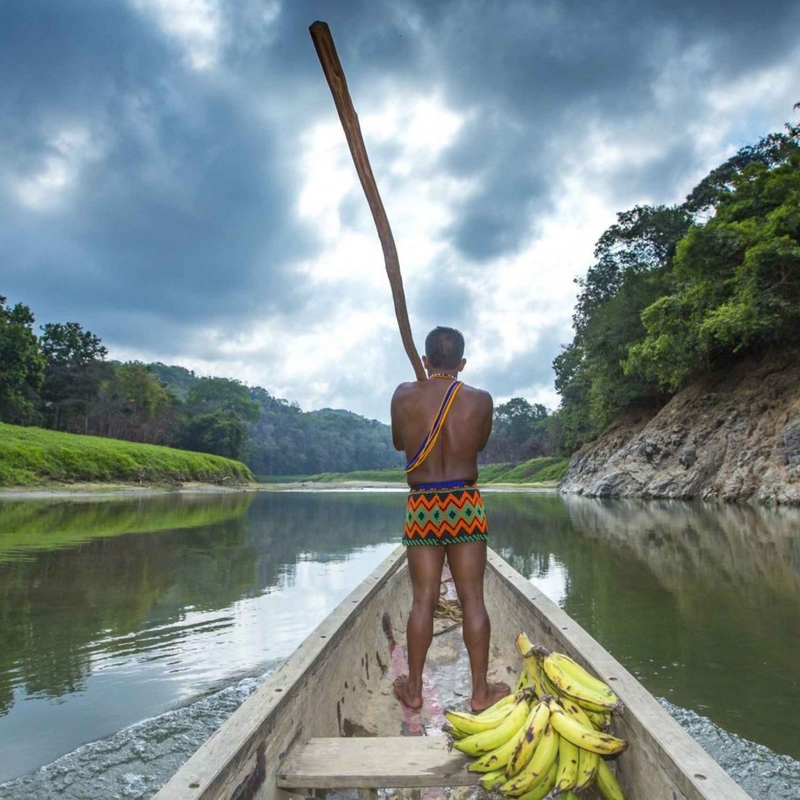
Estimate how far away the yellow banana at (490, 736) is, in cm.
195.9
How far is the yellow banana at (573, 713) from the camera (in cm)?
210.4
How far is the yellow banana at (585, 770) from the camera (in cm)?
186.3
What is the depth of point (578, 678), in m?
2.313
